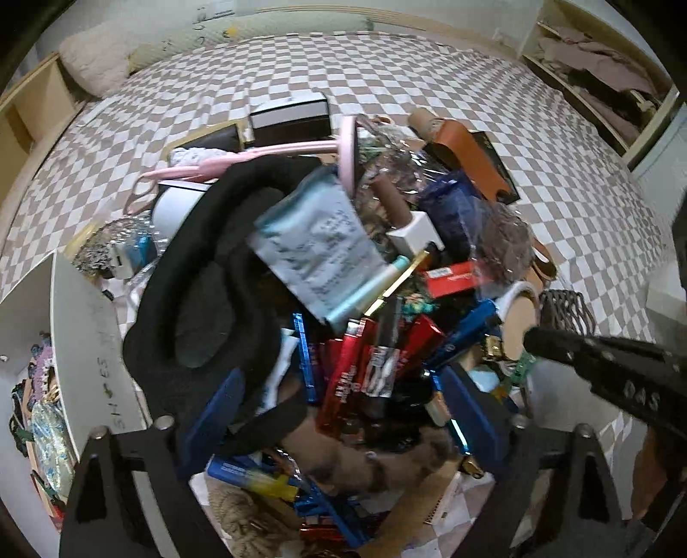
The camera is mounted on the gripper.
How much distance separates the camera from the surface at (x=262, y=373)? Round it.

14 cm

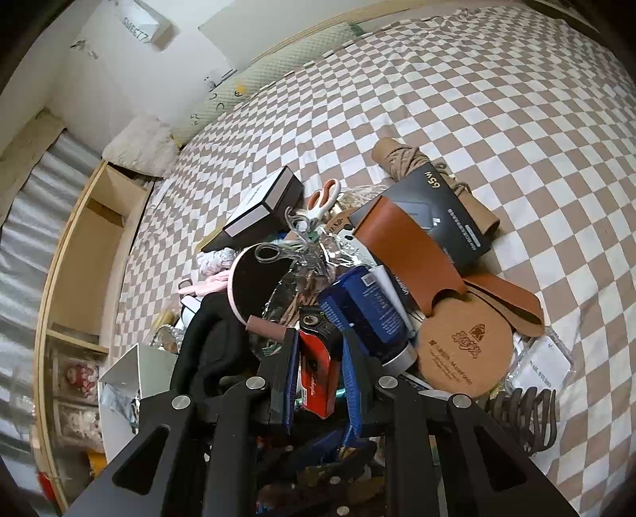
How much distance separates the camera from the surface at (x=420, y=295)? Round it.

20 cm

